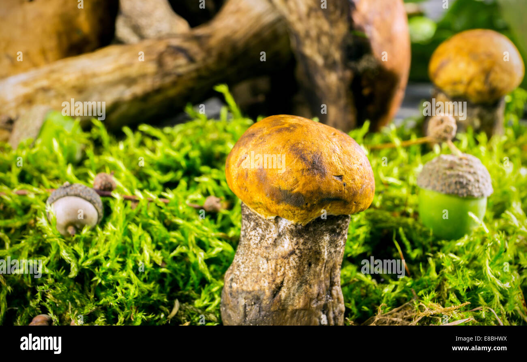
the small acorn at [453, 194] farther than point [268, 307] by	21 millimeters
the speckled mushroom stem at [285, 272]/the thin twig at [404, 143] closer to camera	the speckled mushroom stem
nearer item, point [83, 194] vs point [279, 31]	point [83, 194]
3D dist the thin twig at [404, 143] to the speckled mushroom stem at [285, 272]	81 millimeters
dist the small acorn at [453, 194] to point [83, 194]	97 millimeters
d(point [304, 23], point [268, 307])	125 millimeters
